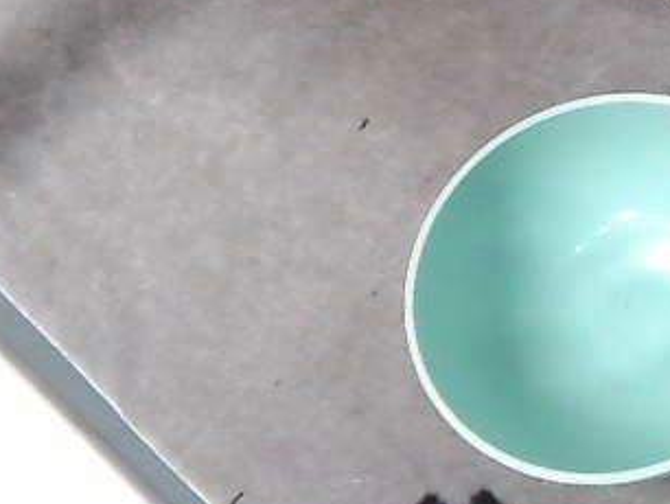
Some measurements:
Depth estimate for the teal bowl at (614,288), please. Round it. Reply in plain English.
I'd estimate 13 in.

The spot at (397,36) to the teal bowl at (614,288), how far? Round it. Reply in plain English.
approx 6 in

How far is the spot at (581,480) away from the spot at (355,161)? Round it. Reply in plain English.
That's roughly 7 in.

Could you estimate how far the spot at (423,47) is from the camera? Round it. Reply in plain English.
16 in or so.

